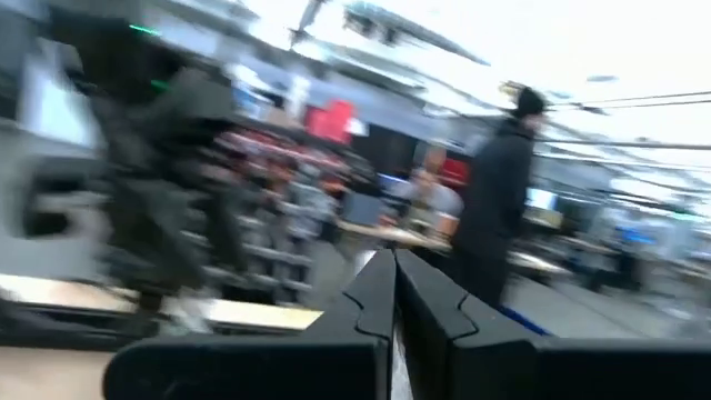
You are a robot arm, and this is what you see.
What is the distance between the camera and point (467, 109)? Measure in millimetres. I'd say 4598 millimetres.
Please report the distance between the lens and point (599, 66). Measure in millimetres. Its depth is about 3833 millimetres.
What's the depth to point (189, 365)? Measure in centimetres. Its depth is about 3.5 centimetres.
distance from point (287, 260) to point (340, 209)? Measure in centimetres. My estimate is 45.9 centimetres.
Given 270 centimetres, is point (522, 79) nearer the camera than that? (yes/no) No.
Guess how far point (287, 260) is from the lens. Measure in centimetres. It's about 217.1 centimetres away.
